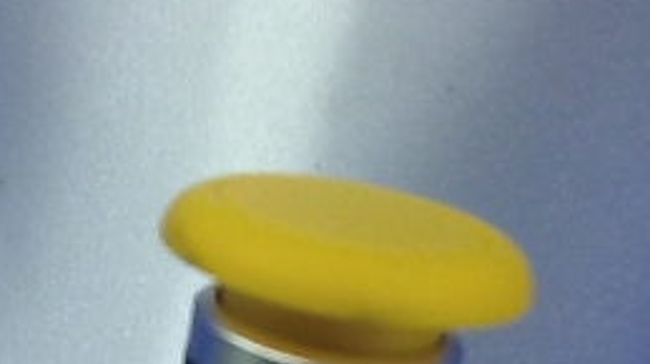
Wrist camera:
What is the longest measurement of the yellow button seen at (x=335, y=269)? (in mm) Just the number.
42
